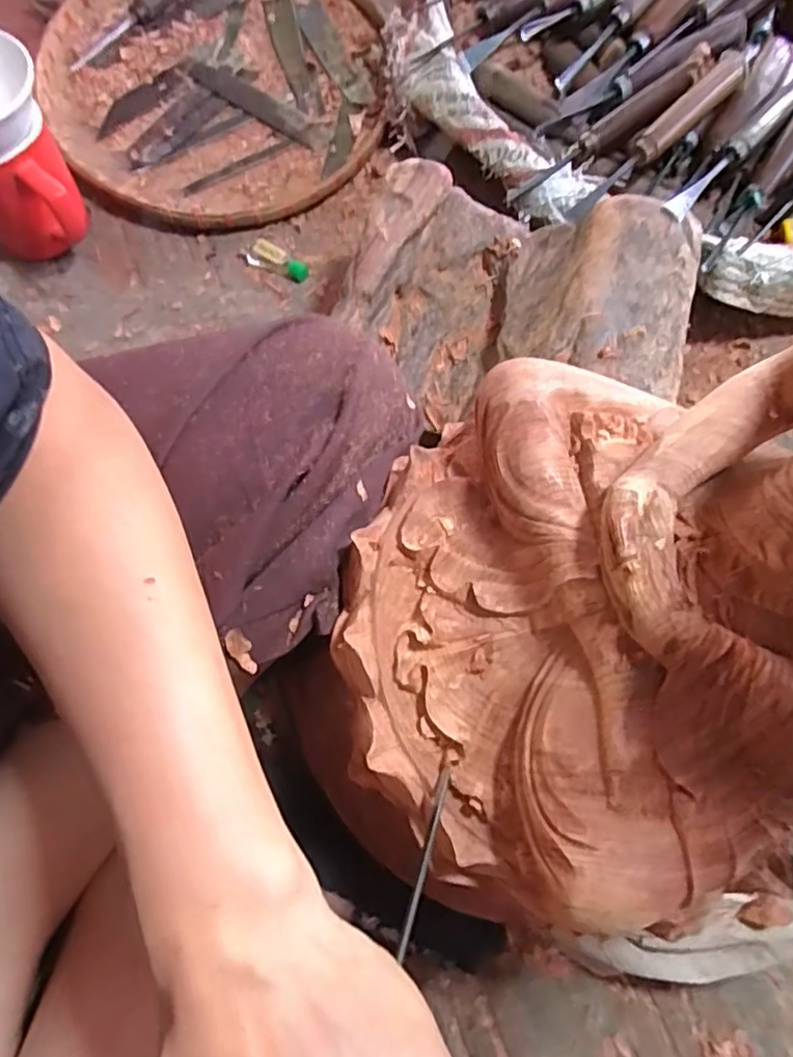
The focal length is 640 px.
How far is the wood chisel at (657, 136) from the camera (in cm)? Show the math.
Edges: (568, 217), (745, 59)
True span ≈ 15.7 cm
Span in the image = √((745 - 568)² + (217 - 59)²) = 237 px
Depth = focal length × true span / span in the image = 640 × 15.7 / 237 = 42.4 cm
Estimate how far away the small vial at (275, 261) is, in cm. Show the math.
Edges: (245, 249), (307, 278)
True span ≈ 5.3 cm
Span in the image = √((307 - 245)² + (278 - 249)²) = 68 px
Depth = focal length × true span / span in the image = 640 × 5.3 / 68 = 49.9 cm
